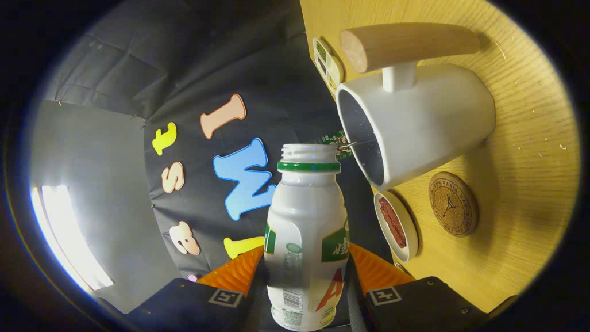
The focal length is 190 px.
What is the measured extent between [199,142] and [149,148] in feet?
1.82

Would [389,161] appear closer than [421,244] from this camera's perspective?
Yes

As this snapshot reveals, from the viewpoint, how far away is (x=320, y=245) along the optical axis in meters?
0.09

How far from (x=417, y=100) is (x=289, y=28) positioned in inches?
42.72

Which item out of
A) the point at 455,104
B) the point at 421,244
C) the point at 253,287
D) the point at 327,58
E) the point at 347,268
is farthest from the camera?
the point at 327,58

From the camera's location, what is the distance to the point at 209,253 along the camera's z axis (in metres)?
0.89

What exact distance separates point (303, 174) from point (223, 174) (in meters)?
0.89

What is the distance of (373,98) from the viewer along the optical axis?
64 millimetres

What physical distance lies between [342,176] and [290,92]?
0.53 metres

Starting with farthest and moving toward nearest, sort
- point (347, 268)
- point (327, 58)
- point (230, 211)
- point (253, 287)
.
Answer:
point (230, 211), point (327, 58), point (347, 268), point (253, 287)

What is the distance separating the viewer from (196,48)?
0.74 metres

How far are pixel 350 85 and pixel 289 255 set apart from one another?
10.4cm

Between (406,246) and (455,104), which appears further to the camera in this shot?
(406,246)

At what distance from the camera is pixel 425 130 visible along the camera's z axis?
6.1 cm

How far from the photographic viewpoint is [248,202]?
2.809ft

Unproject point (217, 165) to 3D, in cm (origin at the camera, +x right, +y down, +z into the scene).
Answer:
(-40.5, -0.5, 92.6)

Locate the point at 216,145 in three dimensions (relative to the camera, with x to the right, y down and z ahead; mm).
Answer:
(-420, -123, 938)

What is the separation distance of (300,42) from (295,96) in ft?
1.30

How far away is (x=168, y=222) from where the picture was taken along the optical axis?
100.7 cm

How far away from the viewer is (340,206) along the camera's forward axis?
10.5 centimetres

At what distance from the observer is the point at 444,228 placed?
0.15 meters

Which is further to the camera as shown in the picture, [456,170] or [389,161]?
[456,170]

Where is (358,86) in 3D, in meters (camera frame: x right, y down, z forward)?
(0.026, -0.038, 0.069)
